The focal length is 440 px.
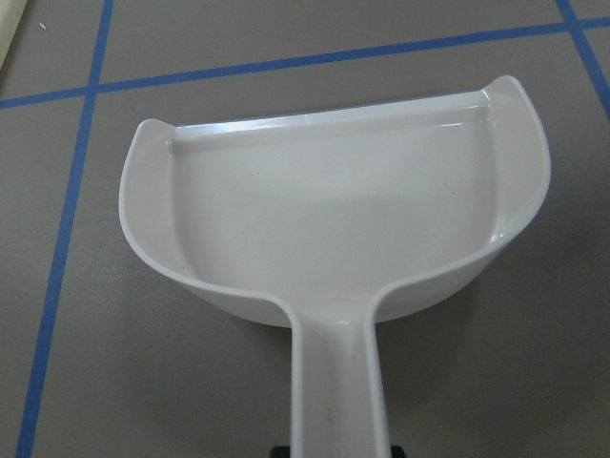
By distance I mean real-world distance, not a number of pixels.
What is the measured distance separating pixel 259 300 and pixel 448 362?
13.6 cm

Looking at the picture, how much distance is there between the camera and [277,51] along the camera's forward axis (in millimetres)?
367

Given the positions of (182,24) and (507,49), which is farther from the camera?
(182,24)

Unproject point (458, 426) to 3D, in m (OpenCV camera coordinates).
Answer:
(0.081, 0.103, 0.234)

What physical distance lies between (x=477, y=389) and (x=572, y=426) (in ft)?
0.159

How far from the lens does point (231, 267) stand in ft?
0.880

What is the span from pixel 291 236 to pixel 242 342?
71mm

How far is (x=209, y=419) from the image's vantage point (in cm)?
25.2

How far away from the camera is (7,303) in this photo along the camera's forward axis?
29.9 centimetres

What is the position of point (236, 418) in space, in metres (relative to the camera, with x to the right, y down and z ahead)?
(-0.039, 0.105, 0.250)

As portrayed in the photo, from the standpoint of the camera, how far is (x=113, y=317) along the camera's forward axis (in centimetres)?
28.5

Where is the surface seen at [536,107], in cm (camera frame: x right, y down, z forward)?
(16.2, -8.8, 31.2)

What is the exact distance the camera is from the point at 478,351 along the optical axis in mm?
248

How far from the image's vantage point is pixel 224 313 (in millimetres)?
277

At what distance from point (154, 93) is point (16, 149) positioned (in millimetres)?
120

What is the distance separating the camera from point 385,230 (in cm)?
26.9

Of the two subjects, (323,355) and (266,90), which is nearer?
(323,355)

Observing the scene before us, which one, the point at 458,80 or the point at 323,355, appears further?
the point at 458,80

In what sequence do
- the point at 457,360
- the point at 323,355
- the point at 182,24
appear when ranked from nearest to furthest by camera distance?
the point at 323,355, the point at 457,360, the point at 182,24

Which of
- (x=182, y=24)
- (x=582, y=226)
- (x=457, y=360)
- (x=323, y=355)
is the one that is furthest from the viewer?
(x=182, y=24)

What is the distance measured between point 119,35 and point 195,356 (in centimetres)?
30.3

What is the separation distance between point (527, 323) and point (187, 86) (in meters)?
0.302

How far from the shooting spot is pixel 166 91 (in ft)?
1.193
